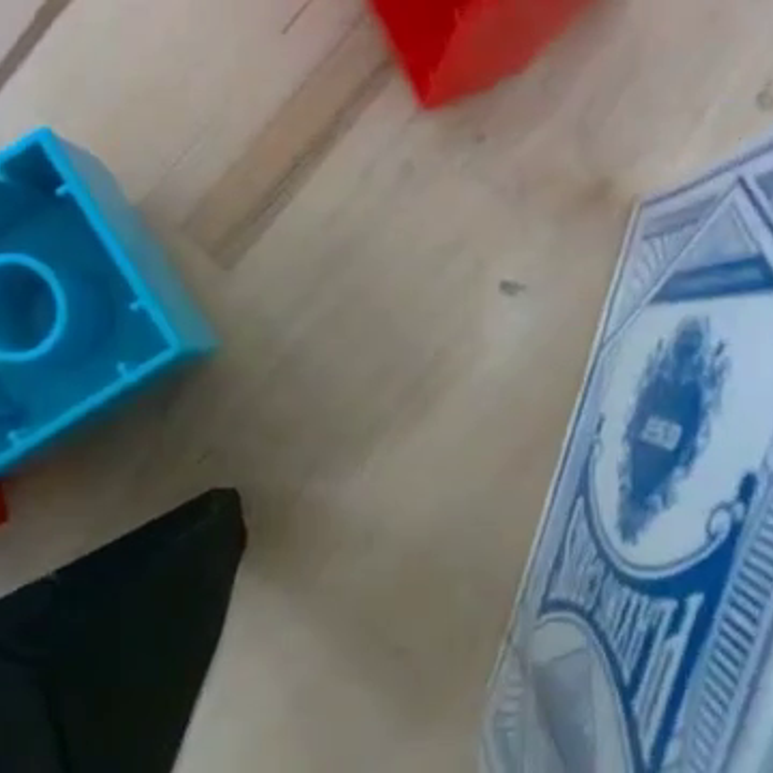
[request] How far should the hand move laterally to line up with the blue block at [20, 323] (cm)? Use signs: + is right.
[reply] -5.8
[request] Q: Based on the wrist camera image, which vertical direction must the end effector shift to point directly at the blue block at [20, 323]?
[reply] up
